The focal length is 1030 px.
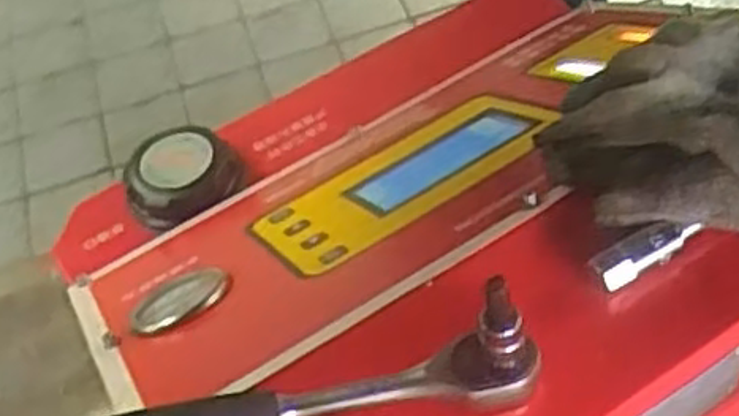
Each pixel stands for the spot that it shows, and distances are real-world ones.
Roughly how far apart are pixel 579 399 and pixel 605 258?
6.0 cm

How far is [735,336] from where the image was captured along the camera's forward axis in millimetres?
419

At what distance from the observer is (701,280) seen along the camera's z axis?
430 millimetres

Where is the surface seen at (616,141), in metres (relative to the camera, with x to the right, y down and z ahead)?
(0.114, -0.031, 0.470)

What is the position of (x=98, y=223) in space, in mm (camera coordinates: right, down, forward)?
(-180, 11, 714)

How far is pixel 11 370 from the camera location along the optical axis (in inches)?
64.21

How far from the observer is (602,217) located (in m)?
0.44

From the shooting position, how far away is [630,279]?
42.4 cm

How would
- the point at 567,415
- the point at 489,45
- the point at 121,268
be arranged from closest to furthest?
the point at 567,415 < the point at 121,268 < the point at 489,45

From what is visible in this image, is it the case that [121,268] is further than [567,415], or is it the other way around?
[121,268]

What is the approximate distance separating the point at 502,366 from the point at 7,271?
5.081 ft

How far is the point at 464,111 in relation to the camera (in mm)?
638

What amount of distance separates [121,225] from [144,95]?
1338 millimetres

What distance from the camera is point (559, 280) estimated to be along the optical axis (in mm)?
451

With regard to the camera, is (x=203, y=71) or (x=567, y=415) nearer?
(x=567, y=415)

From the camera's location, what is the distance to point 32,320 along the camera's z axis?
1.73m

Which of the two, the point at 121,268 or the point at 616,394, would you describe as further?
the point at 121,268

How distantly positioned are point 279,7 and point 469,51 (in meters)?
1.43

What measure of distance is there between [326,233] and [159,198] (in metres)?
0.18

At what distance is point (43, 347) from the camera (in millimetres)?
1669

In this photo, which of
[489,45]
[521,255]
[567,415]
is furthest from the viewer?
[489,45]

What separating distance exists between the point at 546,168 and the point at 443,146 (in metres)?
0.13

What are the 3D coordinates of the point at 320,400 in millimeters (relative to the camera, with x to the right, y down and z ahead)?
(-19, 76, 411)
